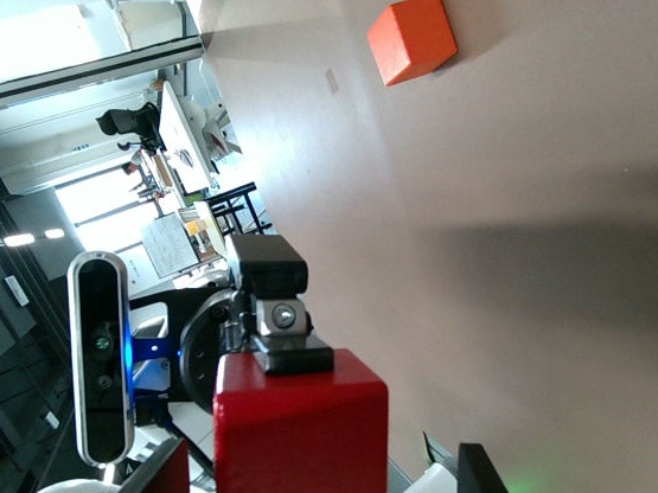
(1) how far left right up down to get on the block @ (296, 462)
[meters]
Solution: 0.011 metres to the left, 0.003 metres down
